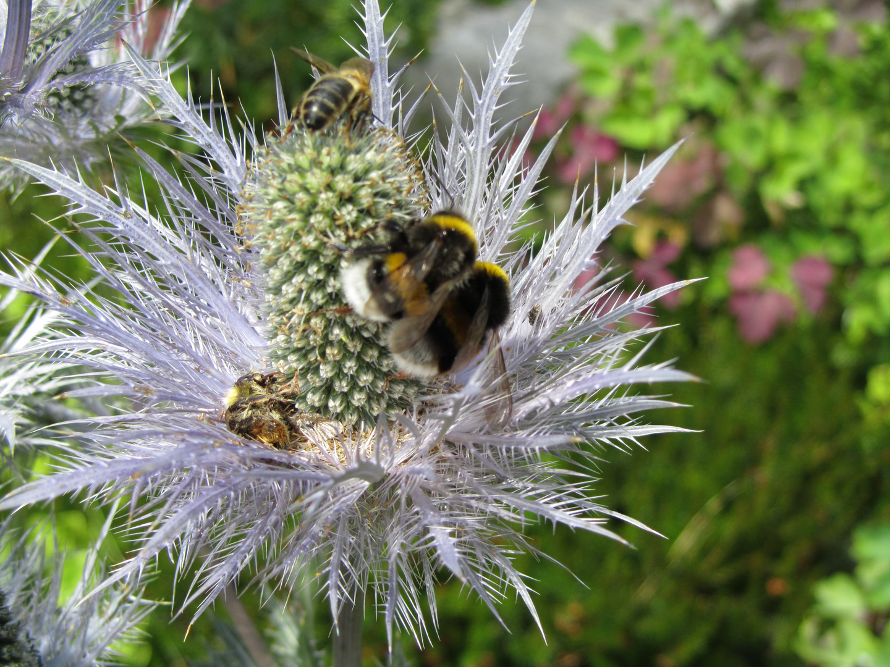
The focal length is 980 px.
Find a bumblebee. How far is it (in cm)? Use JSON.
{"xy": [410, 268], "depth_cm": 11.6}
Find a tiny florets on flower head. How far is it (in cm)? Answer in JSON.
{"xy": [307, 262], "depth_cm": 12.3}
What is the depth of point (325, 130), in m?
0.121
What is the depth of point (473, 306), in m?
0.122
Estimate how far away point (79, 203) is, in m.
0.119
